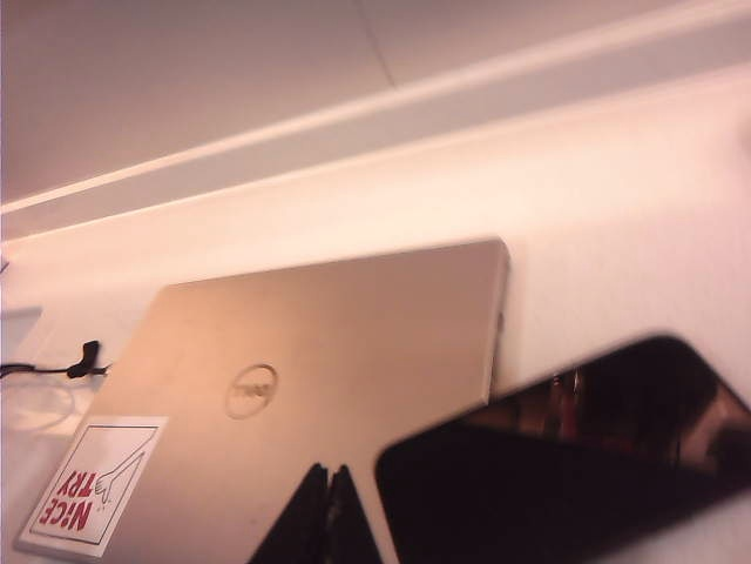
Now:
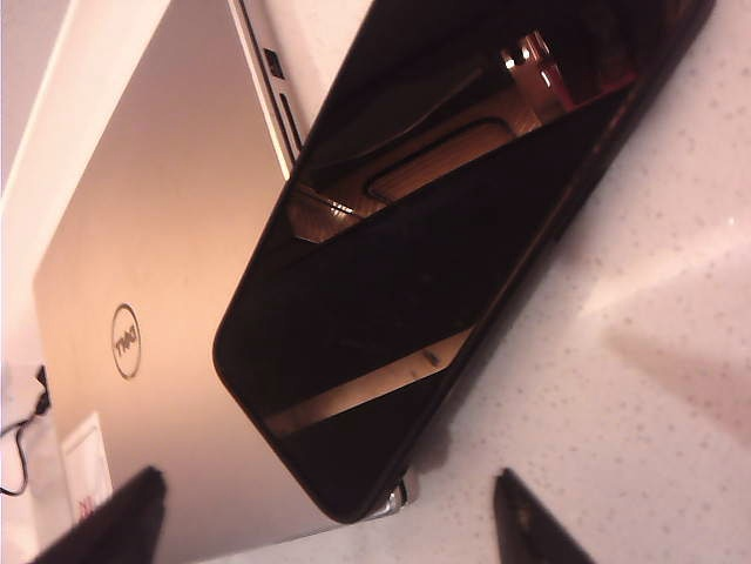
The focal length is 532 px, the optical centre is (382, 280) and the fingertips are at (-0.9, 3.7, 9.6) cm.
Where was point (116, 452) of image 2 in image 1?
[168, 460]
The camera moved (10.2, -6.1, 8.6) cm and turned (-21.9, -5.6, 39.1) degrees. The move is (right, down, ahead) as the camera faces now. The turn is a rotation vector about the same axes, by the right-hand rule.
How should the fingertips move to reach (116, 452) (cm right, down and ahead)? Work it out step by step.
In image 1: (168, 460)
Lens distortion: small
Without the rotation = (168, 460) rotated by (21.9, 5.6, -39.1) degrees = (318, 330)
Parallax in x = 318 - 116 = 202 px
Pixels from centre = 318 - 382 = -64 px
Depth = (focal length * move right - pixels from centre * move ahead) / parallax = (532 * 10.2 - (-64) * 8.6) / 202 = (5426.4 - (-550.4)) / 202 = 5976.8 / 202 = 29.6 cm
Right of the camera = (x - centre x) * depth / focal length = (116 - 382) * 29.6 / 532 = -14.8 cm
Down from the camera = (y - centre y) * depth / focal length = (452 - 280) * 29.6 / 532 = 9.6 cm
From the fingertips = (right, down, depth) - fingertips = (-14.8, 9.6, 29.6) - (-0.9, 3.7, 9.6) = (-13.9, 5.9, 20.0) cm
Is that point where the fingertips would close? no
